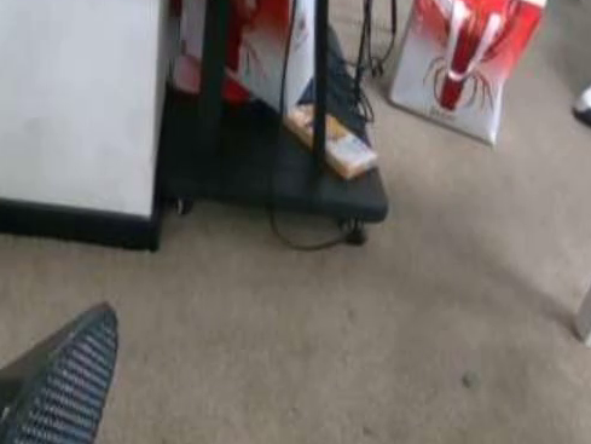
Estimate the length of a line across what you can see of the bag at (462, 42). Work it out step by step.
Actual size ≈ 26.9 cm
Opposite edges: (408, 22), (515, 62)
Size in the image = √((515 − 408)² + (62 − 22)²) = 114 px
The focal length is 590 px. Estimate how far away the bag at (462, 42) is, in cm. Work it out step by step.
Distance from the camera = focal length × actual size / size in the image = 590 × 26.9 / 114 = 139.2 cm
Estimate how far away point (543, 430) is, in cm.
92.2
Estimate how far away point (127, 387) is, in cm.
79.3
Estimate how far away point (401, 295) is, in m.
1.056
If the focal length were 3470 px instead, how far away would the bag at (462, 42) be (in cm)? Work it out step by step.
Distance from the camera = focal length × actual size / size in the image = 3470 × 26.9 / 114 = 818.8 cm
